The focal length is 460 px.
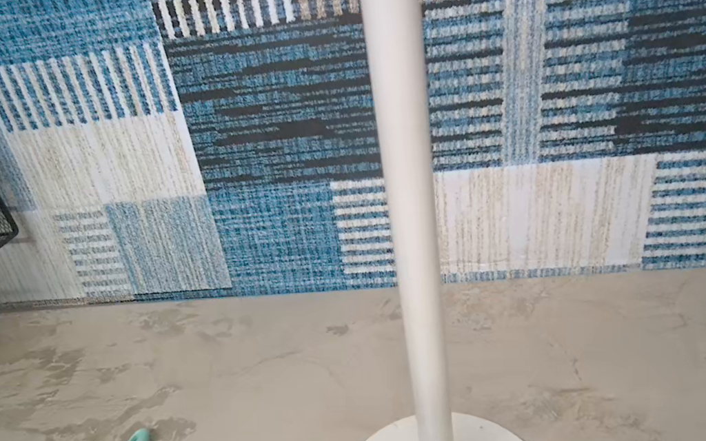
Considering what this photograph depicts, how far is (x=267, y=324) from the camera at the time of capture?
0.481 metres

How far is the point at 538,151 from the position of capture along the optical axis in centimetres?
46.8

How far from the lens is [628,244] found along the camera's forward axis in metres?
0.481

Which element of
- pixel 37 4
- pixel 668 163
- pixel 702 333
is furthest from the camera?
pixel 37 4

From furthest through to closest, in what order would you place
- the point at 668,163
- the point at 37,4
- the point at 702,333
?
the point at 37,4 > the point at 668,163 > the point at 702,333

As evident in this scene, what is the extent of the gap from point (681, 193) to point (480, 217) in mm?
197

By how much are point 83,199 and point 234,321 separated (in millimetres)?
233

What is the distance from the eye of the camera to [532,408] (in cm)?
33.0

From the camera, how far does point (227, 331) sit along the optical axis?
1.577ft

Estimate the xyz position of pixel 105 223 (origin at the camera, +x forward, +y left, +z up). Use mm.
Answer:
(573, 291, -7)

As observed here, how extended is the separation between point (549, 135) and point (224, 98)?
32.7 cm

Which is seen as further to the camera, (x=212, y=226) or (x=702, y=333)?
(x=212, y=226)

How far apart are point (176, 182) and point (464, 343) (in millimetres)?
355

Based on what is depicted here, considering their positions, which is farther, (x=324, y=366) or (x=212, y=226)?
(x=212, y=226)

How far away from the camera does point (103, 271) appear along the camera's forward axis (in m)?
0.597

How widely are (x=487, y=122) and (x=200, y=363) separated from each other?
35.4 centimetres

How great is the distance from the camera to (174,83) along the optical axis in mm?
503

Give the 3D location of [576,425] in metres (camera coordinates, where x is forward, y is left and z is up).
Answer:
(0.310, -0.161, -0.138)

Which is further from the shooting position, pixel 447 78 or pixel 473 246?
pixel 473 246

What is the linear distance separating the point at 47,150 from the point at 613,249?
62.8 centimetres

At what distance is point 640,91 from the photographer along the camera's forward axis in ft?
1.423

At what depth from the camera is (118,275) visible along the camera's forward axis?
1.957 feet

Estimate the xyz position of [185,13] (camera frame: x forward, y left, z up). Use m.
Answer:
(0.477, 0.156, 0.177)
